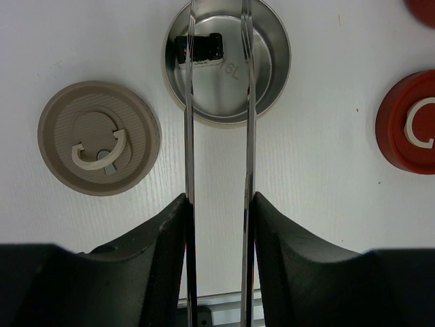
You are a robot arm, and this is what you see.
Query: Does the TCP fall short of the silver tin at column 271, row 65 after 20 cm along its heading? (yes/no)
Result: no
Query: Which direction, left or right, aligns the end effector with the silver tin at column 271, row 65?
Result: right
